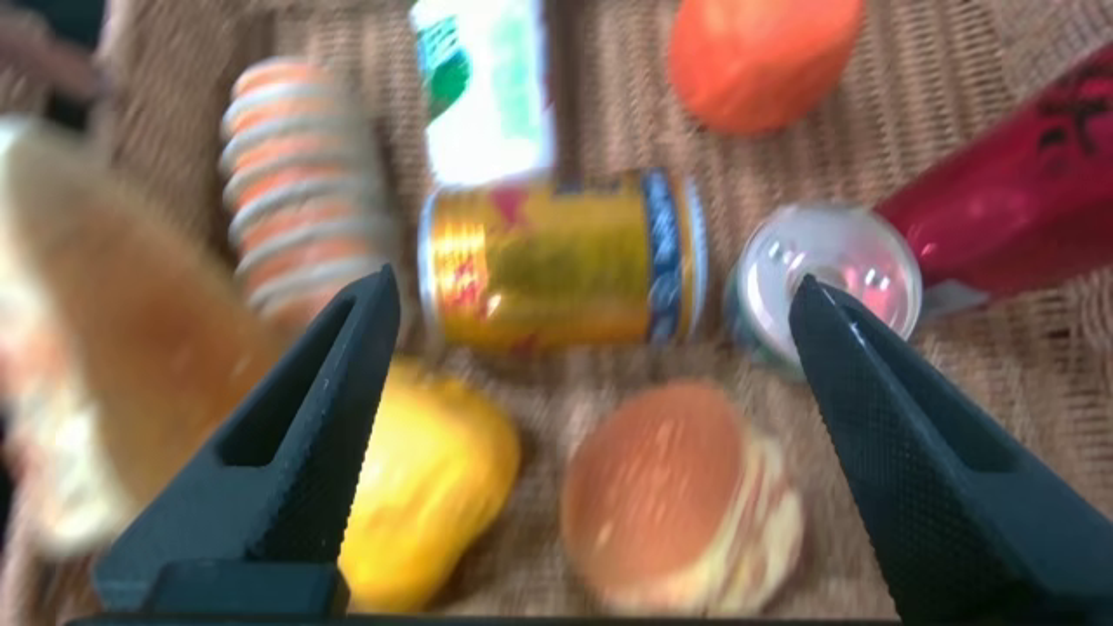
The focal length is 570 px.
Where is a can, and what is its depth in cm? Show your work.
Position in the image: (562, 263)
Edge pixels: (419, 273), (707, 252)
Span in the image = √((707 − 419)² + (273 − 252)²) = 289 px
Real span ≈ 9.5 cm
Distance from the camera = focal length × real span ÷ span in the image = 570 × 9.5 ÷ 289 = 18.7 cm
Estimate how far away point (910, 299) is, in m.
0.20
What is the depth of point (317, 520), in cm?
8.3
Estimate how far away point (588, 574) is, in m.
0.18
